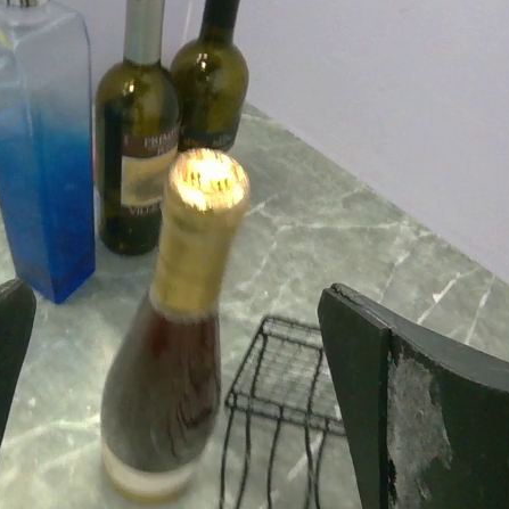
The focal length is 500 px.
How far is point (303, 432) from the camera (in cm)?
43.9
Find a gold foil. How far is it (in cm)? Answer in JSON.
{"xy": [205, 206], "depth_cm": 15.7}
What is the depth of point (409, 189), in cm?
63.3
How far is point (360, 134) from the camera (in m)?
0.648
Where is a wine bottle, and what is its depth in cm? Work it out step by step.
Location: (208, 67)
Endpoints: (174, 56), (243, 56)
Span in pixels = 243 - 174 = 69 px
Real span ≈ 6.0 cm
Distance = focal length * real span / span in pixels = 500 * 6.0 / 69 = 43.5 cm
